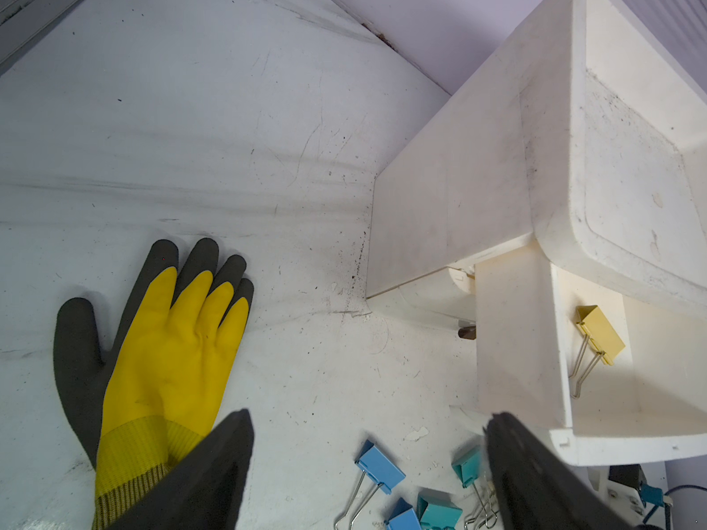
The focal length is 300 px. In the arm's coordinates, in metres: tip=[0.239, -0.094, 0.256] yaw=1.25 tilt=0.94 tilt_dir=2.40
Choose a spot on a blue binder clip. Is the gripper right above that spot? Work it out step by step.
Blue binder clip: pixel (374, 464)
Spot straight below the gripper: (256, 396)
Gap right in the image ≈ 0.125 m
Gap up in the image ≈ -0.065 m
Image right, in the arm's axes = (cos(yaw), sin(yaw)) = (cos(1.25), sin(1.25)) = (0.315, 0.949)
Image up, in the arm's axes = (-sin(yaw), cos(yaw)) = (-0.949, 0.315)
Move = gap right × image right + gap up × image up = 0.125 × (0.315, 0.949) + (-0.065) × (-0.949, 0.315) = (0.101, 0.098) m
Target = tip + move = (0.239, -0.094) + (0.101, 0.098) = (0.340, 0.004) m
Distance to move = √(0.101² + 0.098²) = 0.141 m
Lined up (within 0.02 m)? 0.141 ≥ 0.02, so no
